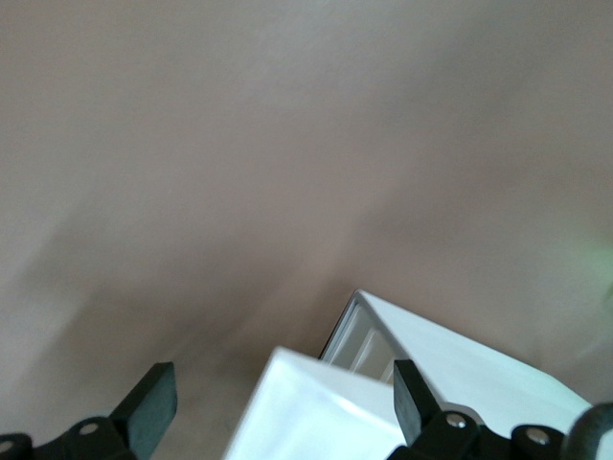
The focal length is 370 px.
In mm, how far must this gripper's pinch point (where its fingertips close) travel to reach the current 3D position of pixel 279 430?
153

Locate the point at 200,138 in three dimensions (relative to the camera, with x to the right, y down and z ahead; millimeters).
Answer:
(-128, -110, 438)

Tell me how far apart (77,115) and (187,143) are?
0.404 feet

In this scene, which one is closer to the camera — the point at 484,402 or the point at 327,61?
the point at 484,402

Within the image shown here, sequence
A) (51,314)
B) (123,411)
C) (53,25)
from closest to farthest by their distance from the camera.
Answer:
(123,411) → (53,25) → (51,314)

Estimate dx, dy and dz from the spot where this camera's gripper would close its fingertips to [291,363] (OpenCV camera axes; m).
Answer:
(-0.002, 0.039, 0.113)

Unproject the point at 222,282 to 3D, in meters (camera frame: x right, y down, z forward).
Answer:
(-0.112, 0.066, 0.483)

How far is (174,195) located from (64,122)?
142 mm

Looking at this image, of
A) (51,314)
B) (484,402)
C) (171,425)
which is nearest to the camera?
(484,402)

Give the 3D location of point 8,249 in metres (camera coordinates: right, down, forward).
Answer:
(-0.359, 0.022, 0.439)

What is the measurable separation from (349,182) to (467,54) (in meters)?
0.214

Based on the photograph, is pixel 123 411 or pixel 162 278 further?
pixel 162 278

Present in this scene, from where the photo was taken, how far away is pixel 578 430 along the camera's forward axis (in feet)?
0.347

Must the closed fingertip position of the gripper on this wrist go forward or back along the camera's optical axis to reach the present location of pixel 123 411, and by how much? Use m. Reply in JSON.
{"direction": "back", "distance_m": 0.049}

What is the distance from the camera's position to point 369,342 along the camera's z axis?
41.4 cm

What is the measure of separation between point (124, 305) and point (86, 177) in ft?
0.540

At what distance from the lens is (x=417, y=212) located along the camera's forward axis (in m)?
0.495

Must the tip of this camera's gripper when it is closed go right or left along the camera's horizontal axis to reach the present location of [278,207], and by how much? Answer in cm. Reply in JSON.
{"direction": "left", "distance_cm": 2.8}

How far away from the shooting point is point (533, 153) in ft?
1.627

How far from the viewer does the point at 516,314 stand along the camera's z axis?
554 mm

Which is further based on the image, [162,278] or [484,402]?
[162,278]

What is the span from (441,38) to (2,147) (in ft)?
1.720

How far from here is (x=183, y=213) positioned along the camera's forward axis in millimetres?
456

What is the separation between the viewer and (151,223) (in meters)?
0.454

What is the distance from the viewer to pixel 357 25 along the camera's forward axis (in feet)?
1.412

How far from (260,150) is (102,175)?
187 millimetres

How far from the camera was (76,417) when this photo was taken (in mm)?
497
